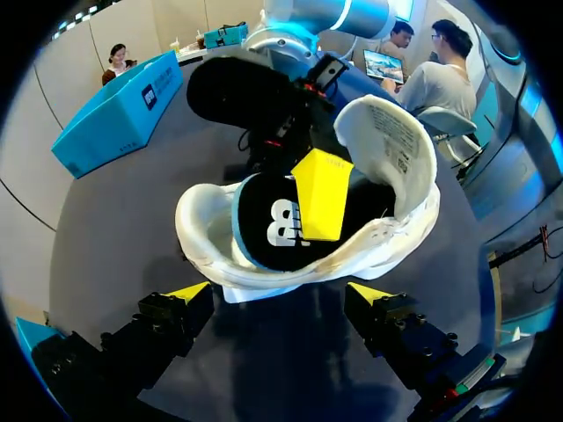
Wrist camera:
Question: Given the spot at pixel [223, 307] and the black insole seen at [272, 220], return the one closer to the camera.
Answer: black insole seen at [272, 220]

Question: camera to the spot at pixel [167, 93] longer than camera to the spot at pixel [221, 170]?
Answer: Yes.

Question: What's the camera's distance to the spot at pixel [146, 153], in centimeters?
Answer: 28.2

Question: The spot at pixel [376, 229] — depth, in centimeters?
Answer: 9.6

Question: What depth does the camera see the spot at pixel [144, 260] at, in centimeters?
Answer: 19.1

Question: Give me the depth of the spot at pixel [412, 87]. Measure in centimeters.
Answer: 50.6

